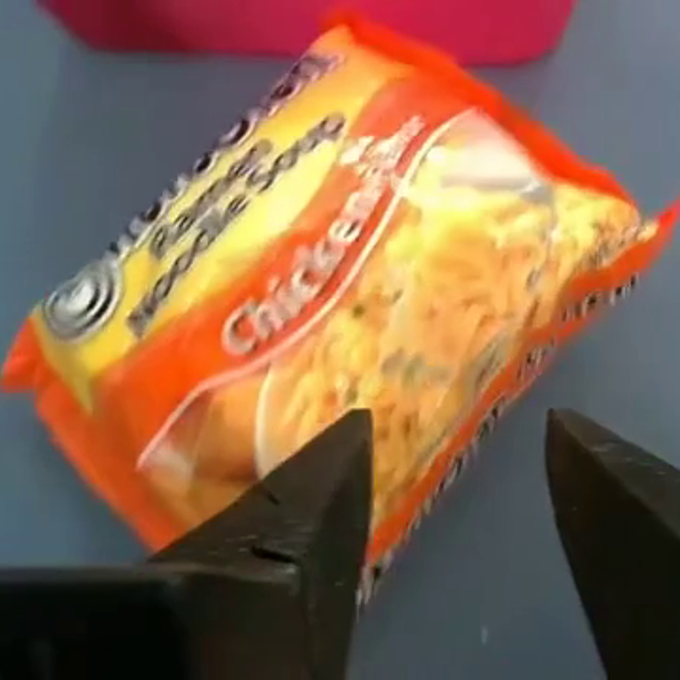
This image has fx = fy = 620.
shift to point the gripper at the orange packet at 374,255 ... Left: 1.9 cm / up: 2.5 cm
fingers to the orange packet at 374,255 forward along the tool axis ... 3.5 cm
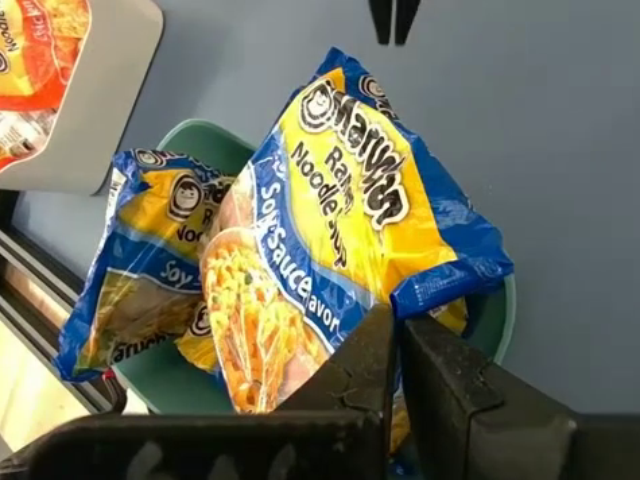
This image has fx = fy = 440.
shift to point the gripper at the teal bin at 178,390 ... Left: 10.7 cm / down: 9.8 cm
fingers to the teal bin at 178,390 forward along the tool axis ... 9.8 cm
